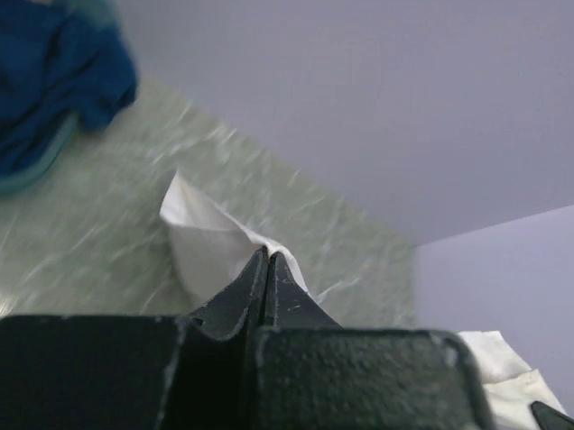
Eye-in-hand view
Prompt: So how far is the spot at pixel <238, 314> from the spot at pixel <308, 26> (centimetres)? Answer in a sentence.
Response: The segment joining the spot at pixel <238, 314> and the spot at pixel <308, 26> has a length of 54 centimeters.

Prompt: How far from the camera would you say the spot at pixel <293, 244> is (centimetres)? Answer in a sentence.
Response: The spot at pixel <293, 244> has a depth from the camera of 74 centimeters.

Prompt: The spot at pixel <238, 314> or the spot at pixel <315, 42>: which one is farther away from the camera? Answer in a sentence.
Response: Measured from the camera, the farther of the spot at pixel <238, 314> and the spot at pixel <315, 42> is the spot at pixel <315, 42>.

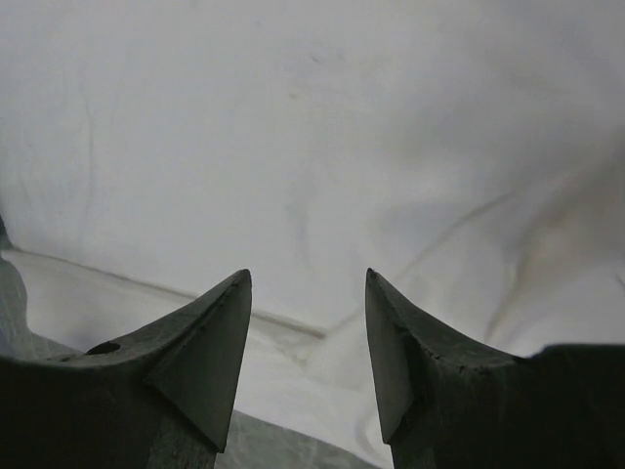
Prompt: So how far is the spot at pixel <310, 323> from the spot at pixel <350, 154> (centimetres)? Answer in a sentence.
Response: The segment joining the spot at pixel <310, 323> and the spot at pixel <350, 154> has a length of 12 centimeters.

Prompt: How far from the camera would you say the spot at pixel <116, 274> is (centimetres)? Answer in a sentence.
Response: The spot at pixel <116, 274> has a depth from the camera of 36 centimeters.

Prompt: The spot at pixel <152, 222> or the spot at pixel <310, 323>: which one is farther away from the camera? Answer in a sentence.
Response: Measured from the camera, the farther of the spot at pixel <152, 222> and the spot at pixel <310, 323> is the spot at pixel <152, 222>.

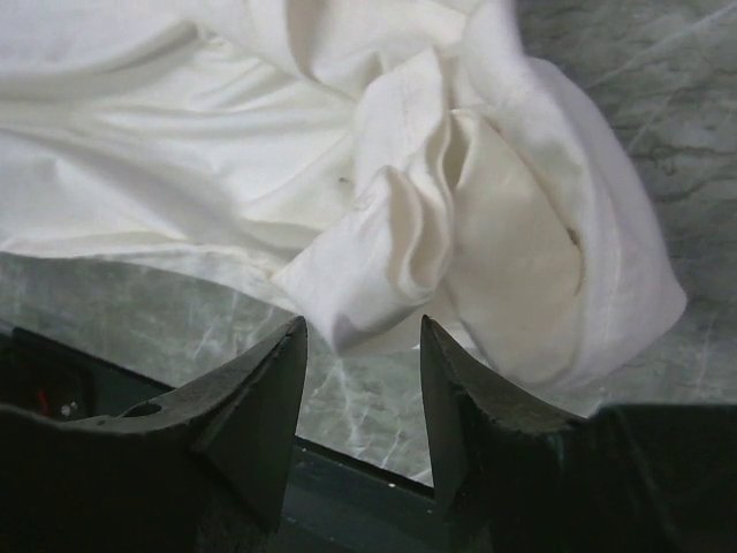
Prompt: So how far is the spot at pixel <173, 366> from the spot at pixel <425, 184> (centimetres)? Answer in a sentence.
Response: The segment joining the spot at pixel <173, 366> and the spot at pixel <425, 184> has a length of 28 centimeters.

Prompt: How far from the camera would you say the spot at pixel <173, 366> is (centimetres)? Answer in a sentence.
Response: The spot at pixel <173, 366> has a depth from the camera of 35 centimeters.

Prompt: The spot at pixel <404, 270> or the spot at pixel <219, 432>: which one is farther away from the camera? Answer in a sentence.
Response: Measured from the camera, the farther of the spot at pixel <404, 270> and the spot at pixel <219, 432> is the spot at pixel <404, 270>.

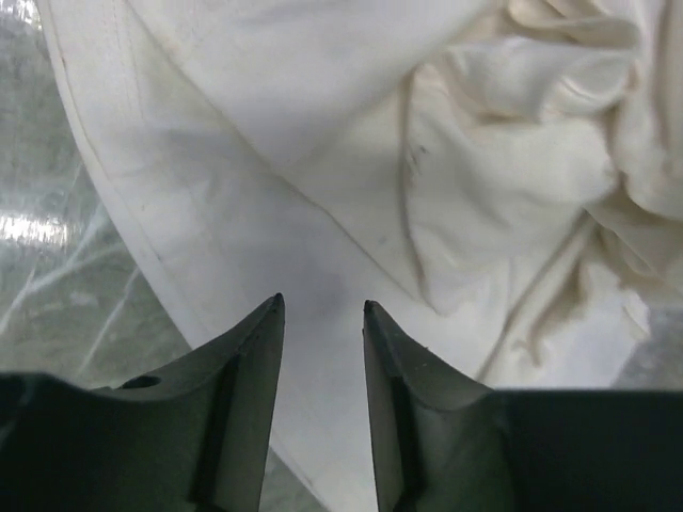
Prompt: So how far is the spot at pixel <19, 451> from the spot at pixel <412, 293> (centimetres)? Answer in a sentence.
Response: The segment joining the spot at pixel <19, 451> and the spot at pixel <412, 293> has a length of 19 centimeters.

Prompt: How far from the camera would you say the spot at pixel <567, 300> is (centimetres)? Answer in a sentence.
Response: The spot at pixel <567, 300> has a depth from the camera of 25 centimeters.

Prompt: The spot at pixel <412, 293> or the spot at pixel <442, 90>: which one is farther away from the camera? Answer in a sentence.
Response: Measured from the camera, the farther of the spot at pixel <412, 293> and the spot at pixel <442, 90> is the spot at pixel <412, 293>.

